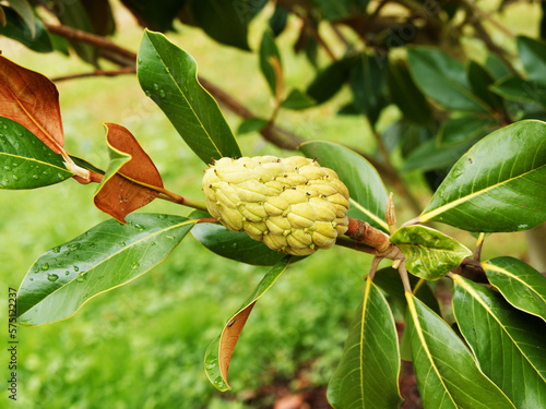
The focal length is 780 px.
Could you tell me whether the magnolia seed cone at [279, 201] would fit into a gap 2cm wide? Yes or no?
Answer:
no
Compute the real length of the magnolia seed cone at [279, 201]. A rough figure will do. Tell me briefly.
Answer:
Looks like 9cm.
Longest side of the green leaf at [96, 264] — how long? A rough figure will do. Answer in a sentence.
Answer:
It measures roughly 12cm.
